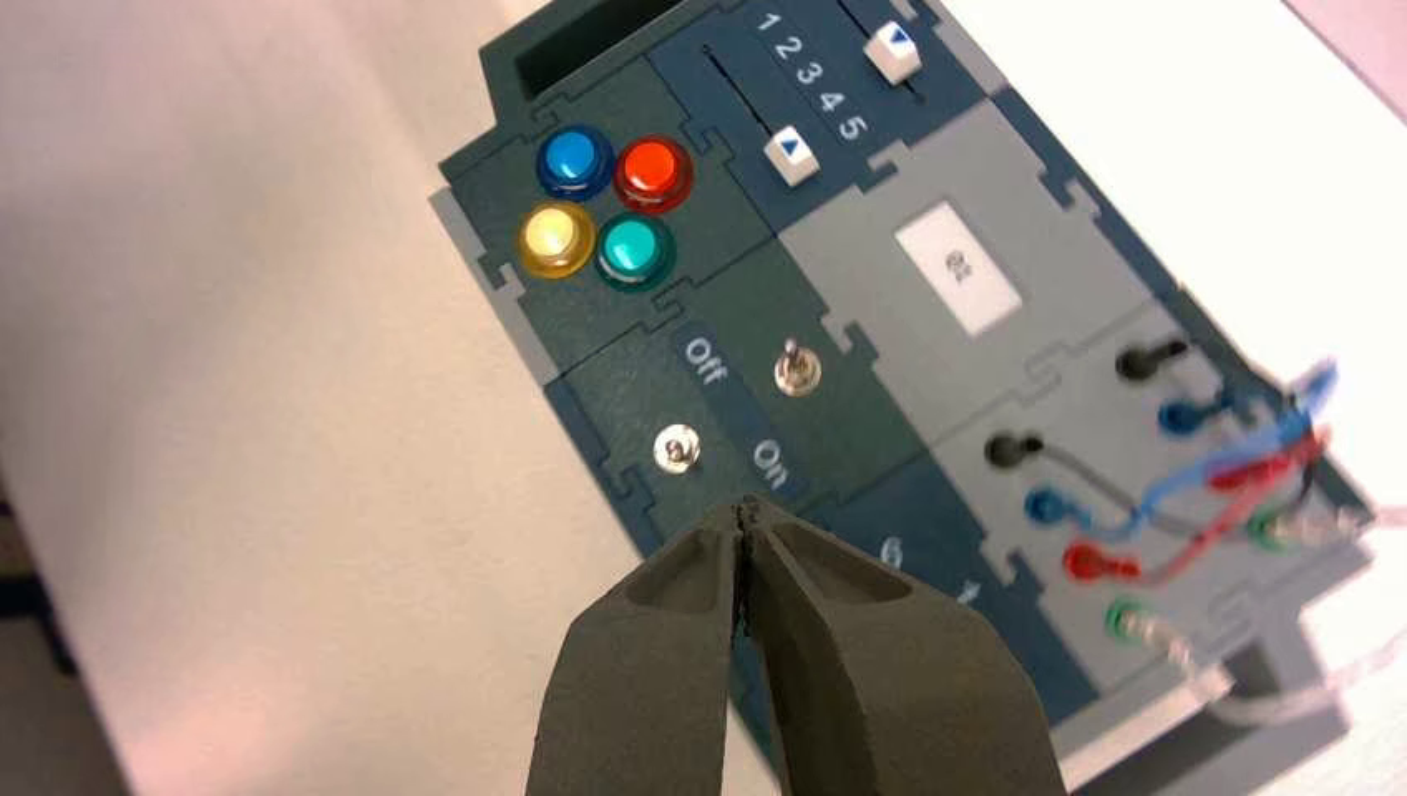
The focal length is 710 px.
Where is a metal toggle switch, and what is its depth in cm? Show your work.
Location: (798, 370)
Edges: (798, 342), (798, 395)
Size in the image = 395 - 342 = 53 px
Real size ≈ 2.0 cm
Distance = focal length * real size / size in the image = 710 * 2.0 / 53 = 26.8 cm
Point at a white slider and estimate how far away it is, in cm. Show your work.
Location: (792, 158)
Edges: (775, 133), (806, 178)
Size in the image = sqrt((806 - 775)^2 + (178 - 133)^2) = 55 px
Real size ≈ 2.1 cm
Distance = focal length * real size / size in the image = 710 * 2.1 / 55 = 27.1 cm
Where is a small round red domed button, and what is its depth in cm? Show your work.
Location: (647, 166)
Edges: (614, 174), (692, 174)
Size in the image = 692 - 614 = 78 px
Real size ≈ 3.2 cm
Distance = focal length * real size / size in the image = 710 * 3.2 / 78 = 29.1 cm
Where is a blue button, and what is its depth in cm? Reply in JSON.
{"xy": [571, 161], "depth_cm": 28.7}
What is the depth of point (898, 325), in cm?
26.7
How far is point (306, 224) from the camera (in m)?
0.410
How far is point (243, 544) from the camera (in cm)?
38.1
